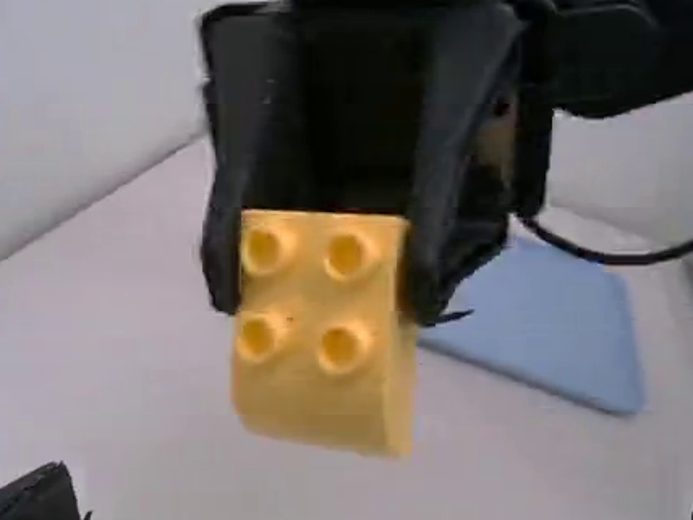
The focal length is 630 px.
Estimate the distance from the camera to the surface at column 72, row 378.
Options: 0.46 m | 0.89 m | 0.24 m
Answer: 0.46 m
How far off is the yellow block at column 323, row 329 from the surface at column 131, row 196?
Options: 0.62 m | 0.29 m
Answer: 0.62 m
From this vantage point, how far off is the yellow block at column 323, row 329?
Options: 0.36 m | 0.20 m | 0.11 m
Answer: 0.11 m
